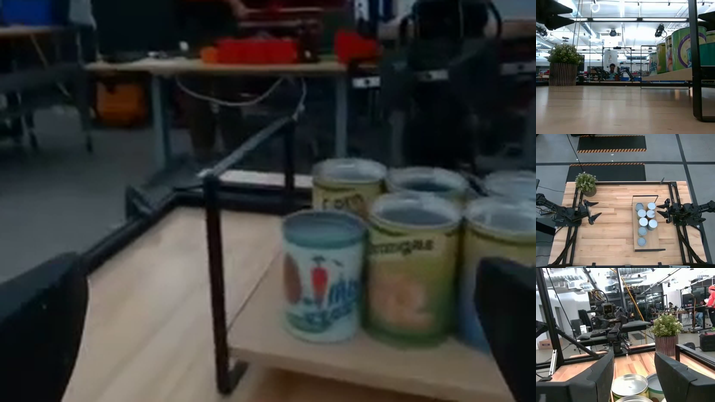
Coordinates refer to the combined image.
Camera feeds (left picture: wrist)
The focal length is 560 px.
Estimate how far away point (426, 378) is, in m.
0.38
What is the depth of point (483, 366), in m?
0.39
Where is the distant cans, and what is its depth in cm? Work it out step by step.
Position in the image: (414, 263)
Endpoints: (408, 342), (417, 193)
Apparent span = √((417 − 408)² + (342 − 193)²) = 149 px
True span ≈ 11.1 cm
Depth = focal length × true span ÷ apparent span = 560 × 11.1 ÷ 149 = 41.7 cm
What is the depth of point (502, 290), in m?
0.10
